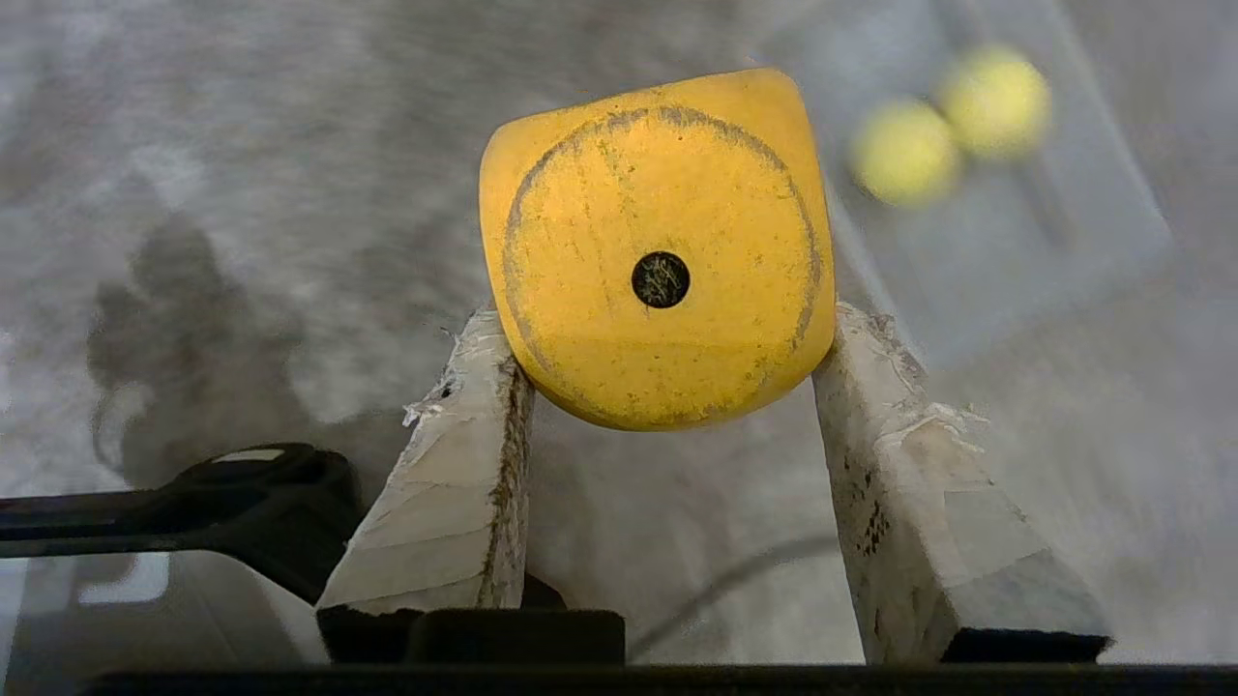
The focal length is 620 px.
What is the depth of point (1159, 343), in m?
0.50
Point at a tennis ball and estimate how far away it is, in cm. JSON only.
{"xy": [904, 153], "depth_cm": 46.0}
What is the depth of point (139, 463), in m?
0.57
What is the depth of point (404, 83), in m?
0.50
